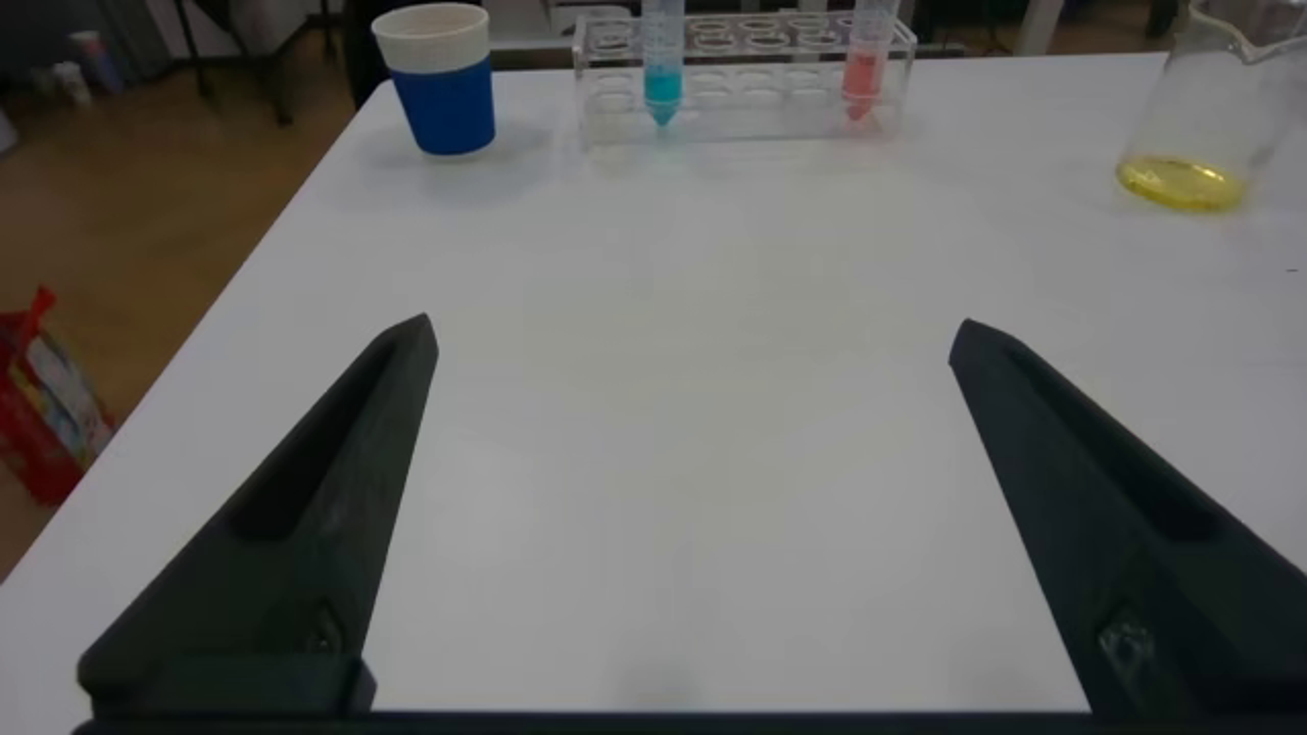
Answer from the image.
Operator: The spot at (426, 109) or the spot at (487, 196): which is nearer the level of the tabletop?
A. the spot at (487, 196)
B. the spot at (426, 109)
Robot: A
